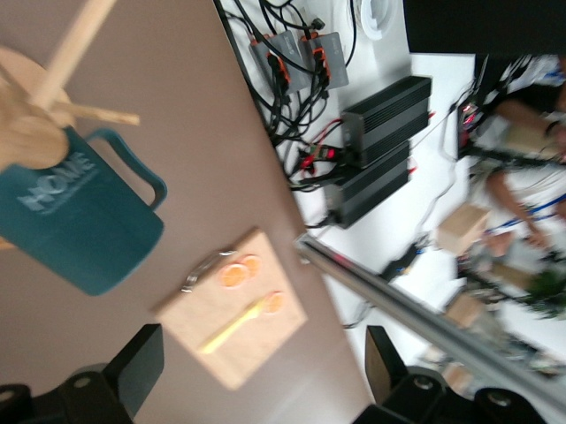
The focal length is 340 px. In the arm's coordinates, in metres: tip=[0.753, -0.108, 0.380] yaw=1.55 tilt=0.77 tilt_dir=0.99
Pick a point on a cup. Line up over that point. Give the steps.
Cup: pixel (74, 222)
Going straight down, the gripper lands at: (83, 165)
Gap right in the image ≈ -0.051 m
Gap up in the image ≈ 0.043 m (as if seen from straight overhead; perspective puts the point's pixel below the landing spot)
Image right, in the arm's axes = (cos(yaw), sin(yaw)) = (cos(1.55), sin(1.55)) = (0.021, 1.000)
Image up, in the arm's axes = (-sin(yaw), cos(yaw)) = (-1.000, 0.021)
Move = gap right × image right + gap up × image up = -0.051 × (0.021, 1.000) + 0.043 × (-1.000, 0.021) = (-0.044, -0.050) m
New position = tip + move = (0.753, -0.108) + (-0.044, -0.050) = (0.709, -0.158) m
Distance to move = √((-0.044)² + (-0.050)²) = 0.067 m
Lined up already (within 0.02 m)? 0.067 ≥ 0.02, so no
